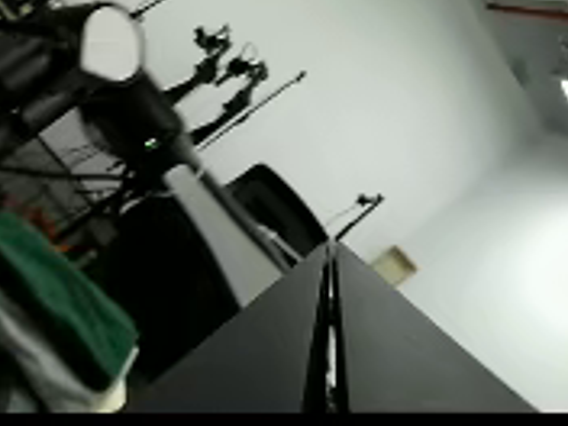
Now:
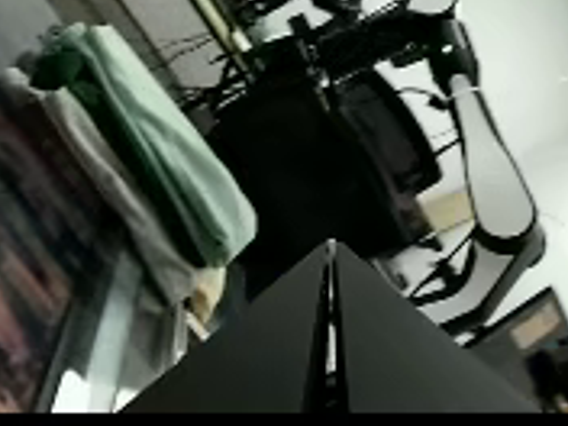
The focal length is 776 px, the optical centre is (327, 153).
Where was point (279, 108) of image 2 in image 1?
[174, 212]
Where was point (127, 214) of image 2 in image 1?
[17, 353]
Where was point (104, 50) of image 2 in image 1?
out of view
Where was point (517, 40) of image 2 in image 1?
[410, 107]
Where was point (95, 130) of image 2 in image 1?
out of view
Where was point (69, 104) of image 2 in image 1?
out of view
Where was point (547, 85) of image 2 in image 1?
[444, 147]
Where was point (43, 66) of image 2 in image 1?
out of view
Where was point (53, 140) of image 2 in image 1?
out of view
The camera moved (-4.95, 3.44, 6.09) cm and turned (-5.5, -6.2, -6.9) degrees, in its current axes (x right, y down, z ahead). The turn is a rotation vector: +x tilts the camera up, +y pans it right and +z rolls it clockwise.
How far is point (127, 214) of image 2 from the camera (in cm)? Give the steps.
Same point in image 1: (17, 353)
Lens distortion: small
Corrected for the turn = (17, 353) rotated by (5.5, 6.2, 6.9) degrees = (99, 238)
Disparity in x = 99 - 127 = -28 px
Pixels from centre = 99 - 327 = -228 px
Depth = (focal length × move right - pixels from centre × move ahead) / disparity = (776 × (-4.95) - (-228) × 6.09) / (-28) = (-3841.2 - (-1388.52)) / (-28) = -2452.68 / (-28) = 87.6 cm
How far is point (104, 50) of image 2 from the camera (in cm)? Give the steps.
Same point in image 1: out of view, so can't triangulate
Estimated depth ≈ 90.5 cm
